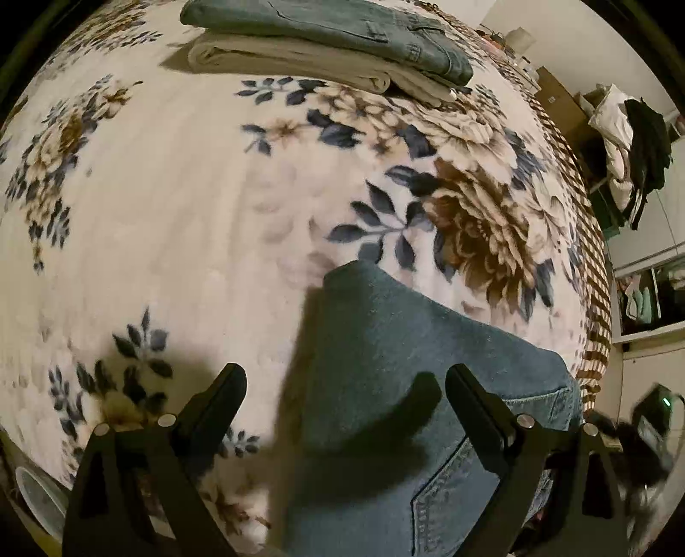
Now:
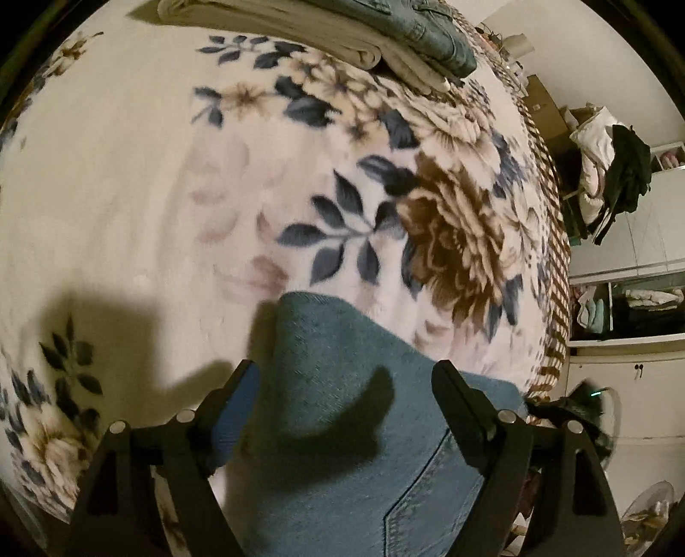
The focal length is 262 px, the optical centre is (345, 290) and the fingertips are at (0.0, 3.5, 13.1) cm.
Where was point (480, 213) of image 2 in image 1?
[502, 205]
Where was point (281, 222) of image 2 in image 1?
[328, 224]
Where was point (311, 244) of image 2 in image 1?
[355, 240]
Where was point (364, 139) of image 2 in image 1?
[387, 153]
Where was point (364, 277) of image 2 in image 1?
[402, 265]
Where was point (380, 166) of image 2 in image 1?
[405, 173]
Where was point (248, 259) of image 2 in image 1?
[304, 254]
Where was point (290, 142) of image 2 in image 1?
[326, 161]
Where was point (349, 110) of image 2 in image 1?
[371, 130]
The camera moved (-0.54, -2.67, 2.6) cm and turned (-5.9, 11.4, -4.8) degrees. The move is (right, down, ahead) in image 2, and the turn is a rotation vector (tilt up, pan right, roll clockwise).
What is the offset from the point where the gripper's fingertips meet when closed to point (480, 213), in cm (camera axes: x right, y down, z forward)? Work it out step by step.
In image 1: (502, 205)
Lens distortion: too large to triangulate
Depth by eye ≈ 21.3 cm
Right of the camera ≈ 12.5 cm
Down from the camera ≈ -7.2 cm
From the fingertips = (right, down, depth) − fingertips = (12.5, -7.2, 21.3) − (0.0, 3.5, 13.1) = (12.5, -10.7, 8.2) cm
If I closed now, would that point be between the fingertips? no
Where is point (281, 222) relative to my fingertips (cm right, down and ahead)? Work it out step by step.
In image 1: (328, 224)
Lens distortion: small
Corrected for the turn = (328, 224) rotated by (5.9, -11.4, 4.8) degrees = (280, 188)
Disparity in y = 188 − 222 = -34 px
Pixels from centre = 188 − 290 = -102 px
Depth = (focal length × move down − pixels from centre × move ahead) / disparity = (262 × (-2.67) − (-102) × 2.6) / (-34) = (-699.54 − (-265.2)) / (-34) = -434.34 / (-34) = 12.8 cm
Right of the camera ≈ -3.3 cm
Down from the camera ≈ -3.5 cm
From the fingertips = (right, down, depth) − fingertips = (-3.3, -3.5, 12.8) − (0.0, 3.5, 13.1) = (-3.3, -7.0, -0.3) cm
If I closed now, would that point be between the fingertips? no
